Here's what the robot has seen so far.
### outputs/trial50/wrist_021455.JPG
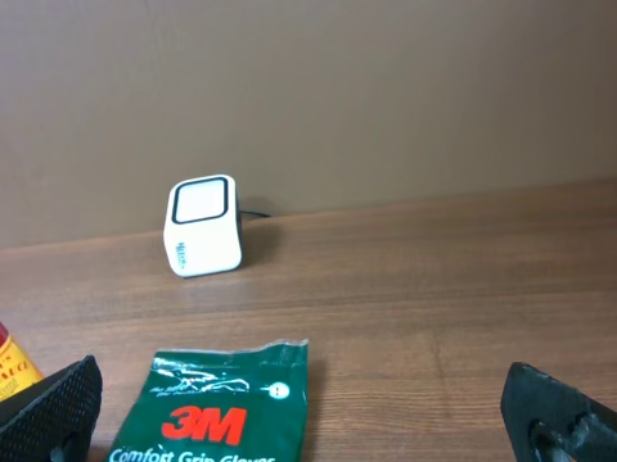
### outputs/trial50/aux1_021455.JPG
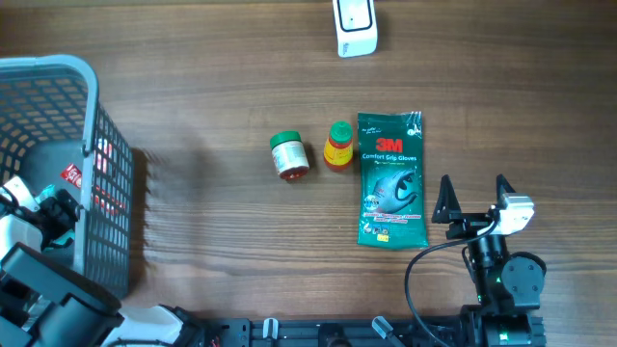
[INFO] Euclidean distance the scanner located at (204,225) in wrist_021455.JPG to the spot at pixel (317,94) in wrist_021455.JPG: 23 centimeters
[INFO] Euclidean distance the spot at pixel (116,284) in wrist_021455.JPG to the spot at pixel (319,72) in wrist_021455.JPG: 38 centimeters
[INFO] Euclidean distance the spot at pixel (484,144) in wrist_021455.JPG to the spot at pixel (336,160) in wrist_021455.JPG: 21 centimeters
